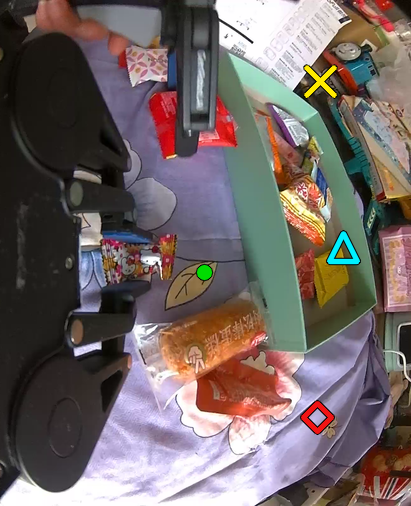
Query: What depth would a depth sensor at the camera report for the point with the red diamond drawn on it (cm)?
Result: Around 25.5 cm.
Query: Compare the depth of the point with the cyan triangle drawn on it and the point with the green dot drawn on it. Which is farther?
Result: the point with the cyan triangle drawn on it
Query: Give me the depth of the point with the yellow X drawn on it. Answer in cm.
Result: That's 55.9 cm.
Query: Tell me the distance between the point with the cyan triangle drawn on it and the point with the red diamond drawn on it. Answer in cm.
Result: ~27.9 cm
